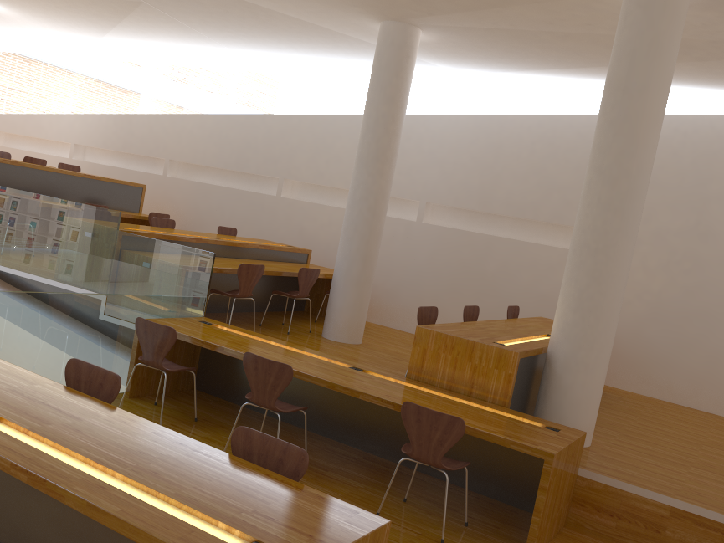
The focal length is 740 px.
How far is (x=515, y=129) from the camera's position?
8736 mm

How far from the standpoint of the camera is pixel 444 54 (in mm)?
8343

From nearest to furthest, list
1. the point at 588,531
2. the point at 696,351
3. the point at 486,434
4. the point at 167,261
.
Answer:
the point at 486,434 < the point at 588,531 < the point at 167,261 < the point at 696,351

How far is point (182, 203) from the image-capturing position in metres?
11.2

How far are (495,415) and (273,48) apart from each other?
6.75m

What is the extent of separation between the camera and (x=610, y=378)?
8.12 meters

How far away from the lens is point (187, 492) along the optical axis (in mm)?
2537

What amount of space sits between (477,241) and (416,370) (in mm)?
3946

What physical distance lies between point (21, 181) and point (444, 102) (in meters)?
5.25

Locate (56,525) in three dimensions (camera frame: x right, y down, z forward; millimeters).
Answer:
(-1004, 836, 2404)

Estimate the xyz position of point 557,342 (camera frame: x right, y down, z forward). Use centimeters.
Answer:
(137, 50, 523)

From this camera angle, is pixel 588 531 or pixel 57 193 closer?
pixel 588 531

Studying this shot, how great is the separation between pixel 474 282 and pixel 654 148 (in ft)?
13.1

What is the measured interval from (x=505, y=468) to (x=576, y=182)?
4.44 m

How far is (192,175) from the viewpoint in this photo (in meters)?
11.4

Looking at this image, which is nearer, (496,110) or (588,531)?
(588,531)

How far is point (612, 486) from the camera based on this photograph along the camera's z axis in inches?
180

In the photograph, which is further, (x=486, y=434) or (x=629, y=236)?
(x=629, y=236)

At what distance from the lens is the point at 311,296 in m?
9.41

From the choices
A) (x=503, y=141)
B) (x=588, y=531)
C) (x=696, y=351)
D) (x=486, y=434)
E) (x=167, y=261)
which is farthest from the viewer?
(x=503, y=141)

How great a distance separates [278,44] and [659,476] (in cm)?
706

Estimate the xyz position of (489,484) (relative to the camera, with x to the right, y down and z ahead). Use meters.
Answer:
(0.84, 1.41, 4.91)

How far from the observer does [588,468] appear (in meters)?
4.68
